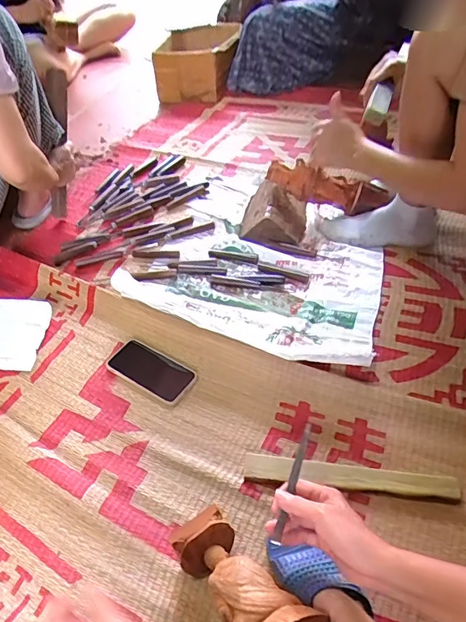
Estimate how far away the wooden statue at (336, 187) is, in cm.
102.9
